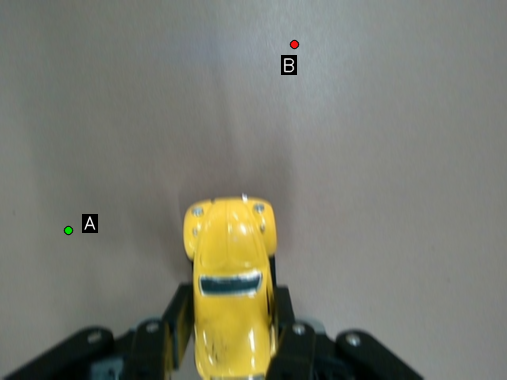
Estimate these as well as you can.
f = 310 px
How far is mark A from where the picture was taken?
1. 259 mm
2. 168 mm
2
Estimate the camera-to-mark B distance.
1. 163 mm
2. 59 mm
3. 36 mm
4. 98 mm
1
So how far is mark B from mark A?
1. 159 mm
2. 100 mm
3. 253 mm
1
